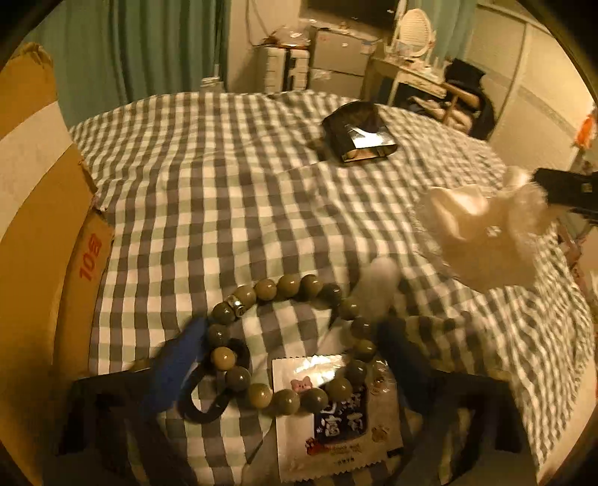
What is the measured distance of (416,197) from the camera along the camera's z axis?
0.19 metres

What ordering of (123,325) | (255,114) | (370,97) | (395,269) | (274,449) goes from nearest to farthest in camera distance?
(274,449)
(123,325)
(395,269)
(255,114)
(370,97)

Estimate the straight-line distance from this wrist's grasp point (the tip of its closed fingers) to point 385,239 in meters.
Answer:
0.08

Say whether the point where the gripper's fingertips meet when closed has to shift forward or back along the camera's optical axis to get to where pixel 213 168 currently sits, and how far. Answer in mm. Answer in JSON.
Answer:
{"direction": "forward", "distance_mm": 31}

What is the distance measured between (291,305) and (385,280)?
0.204 feet

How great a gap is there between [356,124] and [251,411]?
0.739ft

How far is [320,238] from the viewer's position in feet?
0.44

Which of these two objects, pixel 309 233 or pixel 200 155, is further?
pixel 200 155

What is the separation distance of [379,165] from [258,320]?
0.18m

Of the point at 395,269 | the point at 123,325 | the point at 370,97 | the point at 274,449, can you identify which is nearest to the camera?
the point at 274,449

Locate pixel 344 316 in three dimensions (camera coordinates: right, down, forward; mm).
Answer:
(28, 31, 114)

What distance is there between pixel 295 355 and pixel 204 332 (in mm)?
45

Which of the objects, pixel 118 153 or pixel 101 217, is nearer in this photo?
pixel 101 217

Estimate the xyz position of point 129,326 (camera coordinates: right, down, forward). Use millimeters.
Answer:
(-91, 39, 102)

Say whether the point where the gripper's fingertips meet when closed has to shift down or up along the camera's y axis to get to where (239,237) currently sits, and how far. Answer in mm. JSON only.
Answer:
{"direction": "up", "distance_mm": 46}

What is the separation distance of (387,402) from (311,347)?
2.00 inches

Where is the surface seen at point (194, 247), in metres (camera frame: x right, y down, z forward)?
(-0.058, -0.005, 0.131)

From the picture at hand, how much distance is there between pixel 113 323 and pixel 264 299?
0.09 metres

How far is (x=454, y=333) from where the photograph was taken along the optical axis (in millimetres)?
116

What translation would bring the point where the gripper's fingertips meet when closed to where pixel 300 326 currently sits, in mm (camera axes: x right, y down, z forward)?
(5, 0, -20)

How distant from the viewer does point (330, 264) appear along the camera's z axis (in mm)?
130

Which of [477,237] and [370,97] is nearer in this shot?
[477,237]

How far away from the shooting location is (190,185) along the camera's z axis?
0.499ft

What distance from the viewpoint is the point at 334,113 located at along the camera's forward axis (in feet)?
0.59

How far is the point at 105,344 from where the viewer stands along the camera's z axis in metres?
0.09

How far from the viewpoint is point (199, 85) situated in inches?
51.93

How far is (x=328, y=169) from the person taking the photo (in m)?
0.18
